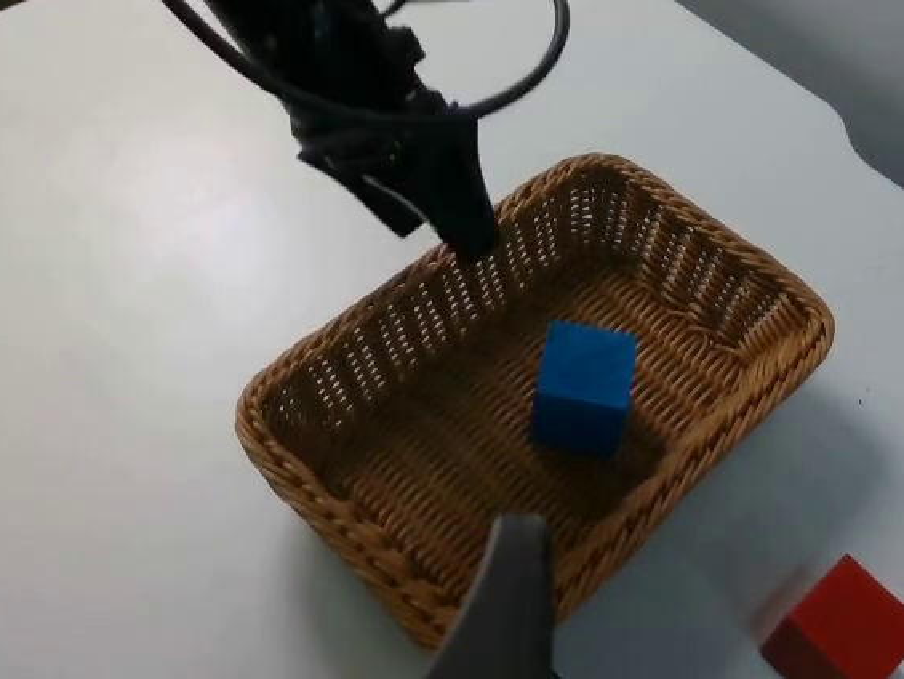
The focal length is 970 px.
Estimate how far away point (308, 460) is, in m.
0.54
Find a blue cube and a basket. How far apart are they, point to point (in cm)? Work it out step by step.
Blue cube: pixel (588, 365), depth: about 52.0 cm
Basket: pixel (386, 426), depth: about 55.7 cm
Gap across the image: about 11.8 cm
Depth gap = 55.7 - 52.0 = 3.7 cm
Straight-line distance = sqrt(gap across the image^2 + depth gap^2) = sqrt(11.8^2 + 3.7^2) = 12.4 cm
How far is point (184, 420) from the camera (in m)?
0.56
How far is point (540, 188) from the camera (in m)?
0.60
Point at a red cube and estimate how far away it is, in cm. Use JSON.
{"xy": [852, 630], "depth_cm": 45.8}
